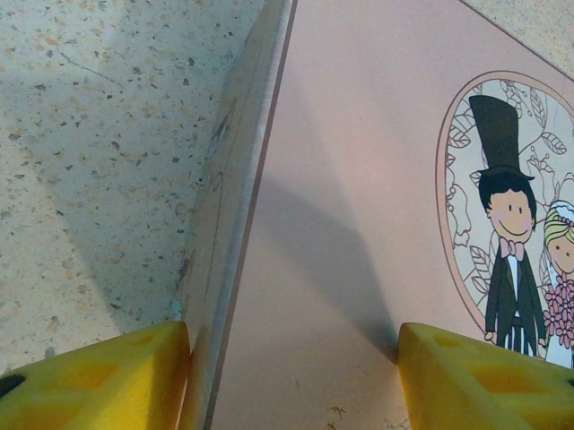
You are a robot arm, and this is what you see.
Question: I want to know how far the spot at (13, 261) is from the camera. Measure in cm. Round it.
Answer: The spot at (13, 261) sits about 13 centimeters away.

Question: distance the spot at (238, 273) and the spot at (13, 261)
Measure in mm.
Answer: Around 102 millimeters, point to point.

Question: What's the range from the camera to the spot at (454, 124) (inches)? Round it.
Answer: Roughly 5 inches from the viewpoint.

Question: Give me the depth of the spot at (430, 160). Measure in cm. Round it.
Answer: Estimated at 12 centimeters.

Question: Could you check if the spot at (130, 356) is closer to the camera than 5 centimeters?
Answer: no

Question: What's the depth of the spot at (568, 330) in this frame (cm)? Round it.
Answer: Around 13 centimeters.

